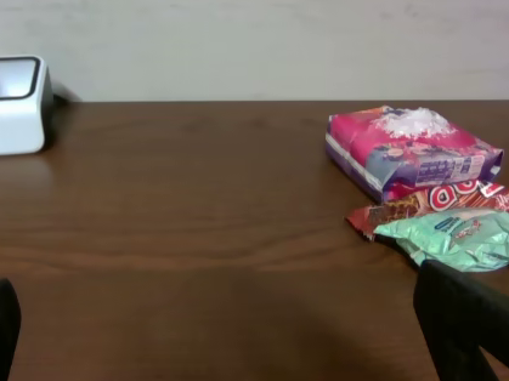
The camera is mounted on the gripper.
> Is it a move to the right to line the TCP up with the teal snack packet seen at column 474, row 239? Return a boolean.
True
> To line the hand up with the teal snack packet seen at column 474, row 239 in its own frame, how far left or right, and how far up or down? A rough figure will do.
To line the gripper up with the teal snack packet seen at column 474, row 239 in its own frame, it should move 0.21 m to the right and 0.11 m down.
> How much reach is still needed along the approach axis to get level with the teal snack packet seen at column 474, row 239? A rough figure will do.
The teal snack packet seen at column 474, row 239 is 0.18 m ahead.
